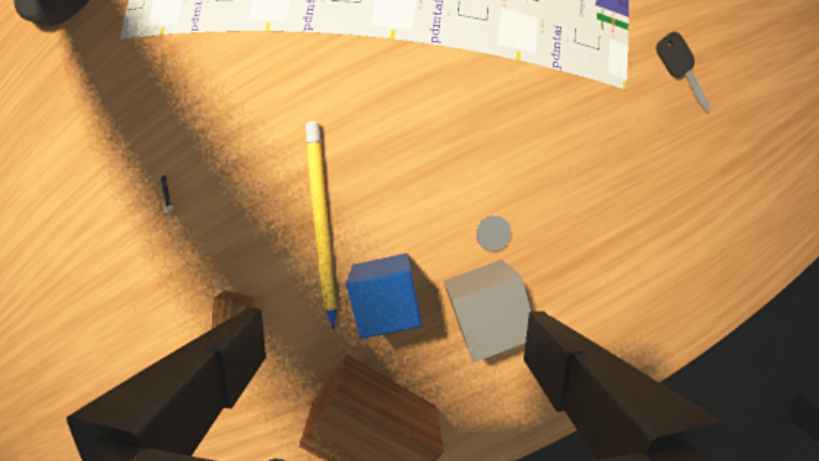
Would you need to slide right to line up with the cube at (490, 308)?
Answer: Yes.
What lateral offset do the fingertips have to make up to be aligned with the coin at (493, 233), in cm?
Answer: Roughly 5.1 cm to the right.
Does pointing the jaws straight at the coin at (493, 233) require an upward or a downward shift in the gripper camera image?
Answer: Up in the wrist-cam view.
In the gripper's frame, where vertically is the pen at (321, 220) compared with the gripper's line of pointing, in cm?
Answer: 3.1 cm up in the tool frame.
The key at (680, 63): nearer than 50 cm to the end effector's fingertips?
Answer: Yes.
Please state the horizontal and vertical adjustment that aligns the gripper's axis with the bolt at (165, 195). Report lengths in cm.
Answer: Approximately 12.5 cm to the left and 4.7 cm up.
